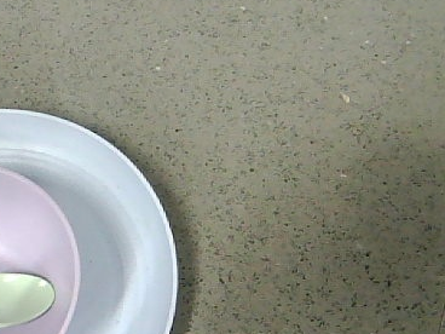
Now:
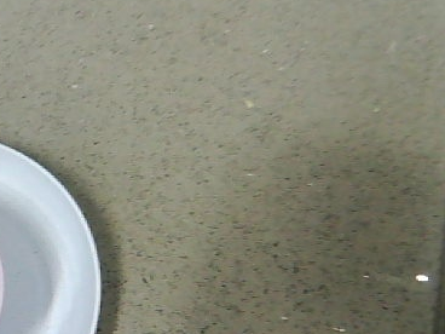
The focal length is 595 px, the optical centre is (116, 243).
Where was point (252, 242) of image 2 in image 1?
[341, 249]
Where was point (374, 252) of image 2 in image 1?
out of view
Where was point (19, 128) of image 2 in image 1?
[98, 110]
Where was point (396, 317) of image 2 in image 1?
out of view
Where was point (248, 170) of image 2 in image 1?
[341, 170]
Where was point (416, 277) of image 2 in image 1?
out of view
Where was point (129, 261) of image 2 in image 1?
[207, 260]
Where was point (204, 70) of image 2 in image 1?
[299, 59]
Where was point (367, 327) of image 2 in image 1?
out of view
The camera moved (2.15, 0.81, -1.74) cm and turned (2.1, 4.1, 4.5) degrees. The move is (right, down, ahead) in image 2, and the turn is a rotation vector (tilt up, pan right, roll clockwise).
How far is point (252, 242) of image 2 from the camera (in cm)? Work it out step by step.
Same point in image 1: (341, 249)
Lens distortion: small
With the camera's turn undone = (341, 249) rotated by (-2.1, -4.1, -4.5) degrees = (294, 255)
Disparity in x = 294 - 252 = 42 px
Pixels from centre = 294 - 116 = 178 px
Depth = (focal length * move right - pixels from centre * move ahead) / disparity = (595 * 2.15 - 178 * (-1.74)) / 42 = (1279.25 - (-309.72)) / 42 = 1588.97 / 42 = 37.8 cm
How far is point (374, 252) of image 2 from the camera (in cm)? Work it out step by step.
Same point in image 1: out of view, so can't triangulate
Depth ~ 38.1 cm
